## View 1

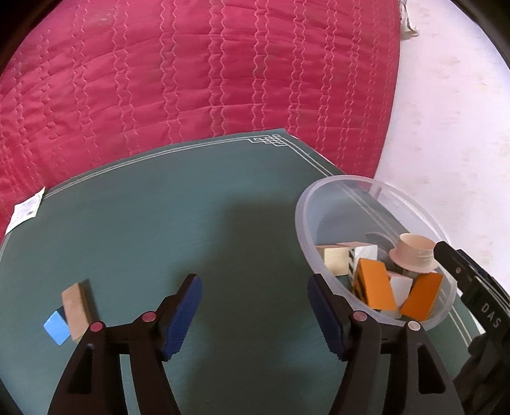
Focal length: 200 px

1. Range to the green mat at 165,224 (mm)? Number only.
224
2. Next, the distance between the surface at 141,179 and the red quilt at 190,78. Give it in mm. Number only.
233
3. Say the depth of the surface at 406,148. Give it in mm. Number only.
603
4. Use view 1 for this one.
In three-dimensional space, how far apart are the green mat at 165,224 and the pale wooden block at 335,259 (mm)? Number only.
195
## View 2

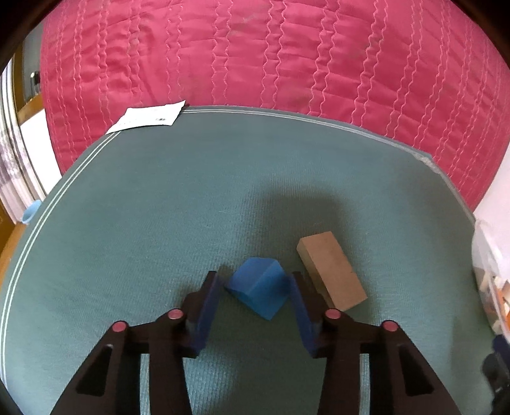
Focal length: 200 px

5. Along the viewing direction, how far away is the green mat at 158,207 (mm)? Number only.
168
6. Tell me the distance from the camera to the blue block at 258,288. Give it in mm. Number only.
106
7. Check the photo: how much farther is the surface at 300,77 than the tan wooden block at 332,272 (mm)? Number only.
208
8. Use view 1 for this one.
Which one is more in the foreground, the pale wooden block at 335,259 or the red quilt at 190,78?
pale wooden block
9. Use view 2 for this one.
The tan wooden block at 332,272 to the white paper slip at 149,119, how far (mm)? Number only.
376
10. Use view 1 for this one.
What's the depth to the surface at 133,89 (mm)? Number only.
298
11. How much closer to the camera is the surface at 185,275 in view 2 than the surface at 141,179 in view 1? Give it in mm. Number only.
172
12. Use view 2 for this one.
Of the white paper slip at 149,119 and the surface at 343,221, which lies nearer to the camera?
surface at 343,221
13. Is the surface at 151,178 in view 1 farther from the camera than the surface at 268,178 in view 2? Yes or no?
yes
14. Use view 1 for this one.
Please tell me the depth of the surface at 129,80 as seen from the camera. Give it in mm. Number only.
282
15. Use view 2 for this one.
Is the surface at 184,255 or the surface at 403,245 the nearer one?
surface at 184,255
